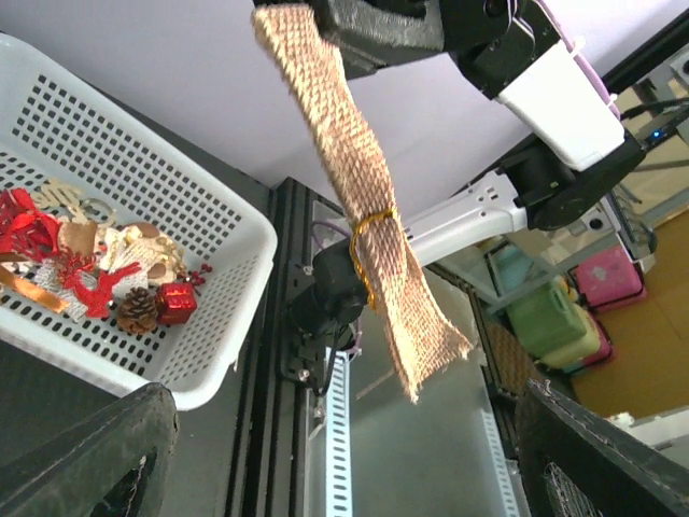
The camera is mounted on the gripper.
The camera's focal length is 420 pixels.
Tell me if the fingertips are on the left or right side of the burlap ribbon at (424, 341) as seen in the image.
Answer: left
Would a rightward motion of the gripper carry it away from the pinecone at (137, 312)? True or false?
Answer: true
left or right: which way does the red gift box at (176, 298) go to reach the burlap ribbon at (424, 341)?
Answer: right
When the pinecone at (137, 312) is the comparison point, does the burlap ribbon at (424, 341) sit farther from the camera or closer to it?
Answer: closer
